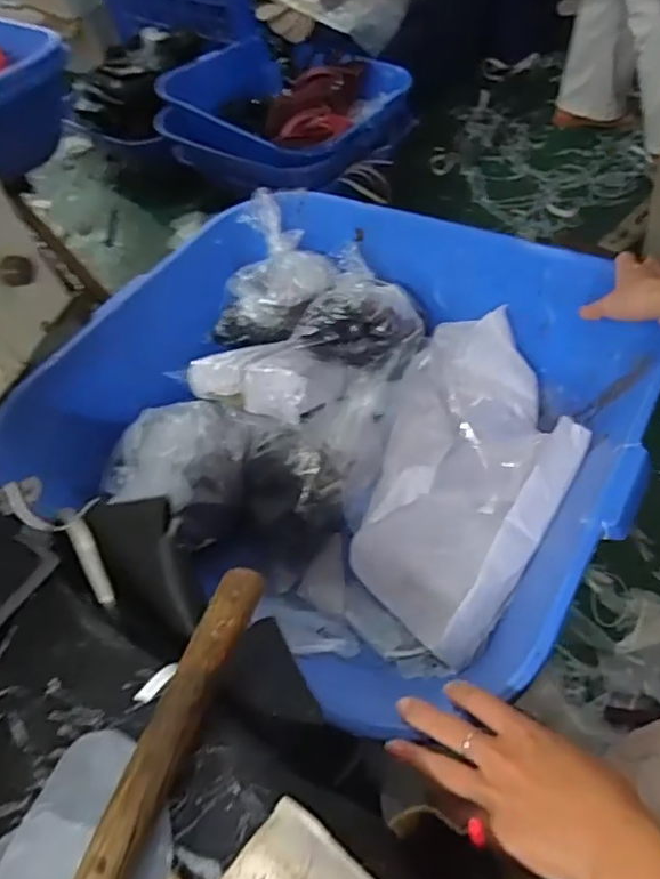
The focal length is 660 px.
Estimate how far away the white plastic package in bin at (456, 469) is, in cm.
69.5
